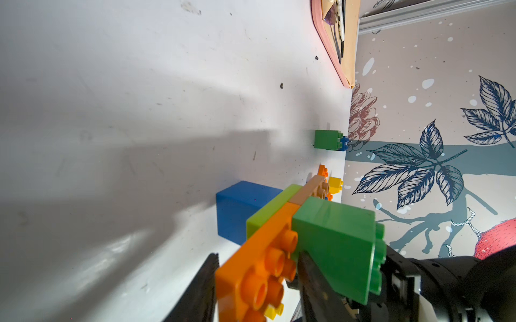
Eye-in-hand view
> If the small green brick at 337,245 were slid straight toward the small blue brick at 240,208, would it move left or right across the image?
Left.
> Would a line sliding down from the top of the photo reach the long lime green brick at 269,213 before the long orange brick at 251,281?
Yes.
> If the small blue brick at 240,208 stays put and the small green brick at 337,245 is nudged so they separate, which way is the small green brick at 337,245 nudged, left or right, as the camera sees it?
Right.
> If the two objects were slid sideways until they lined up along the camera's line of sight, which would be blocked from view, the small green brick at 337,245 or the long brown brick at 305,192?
The long brown brick.
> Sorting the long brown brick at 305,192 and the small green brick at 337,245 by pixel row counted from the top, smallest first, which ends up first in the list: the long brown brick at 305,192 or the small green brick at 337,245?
The long brown brick.
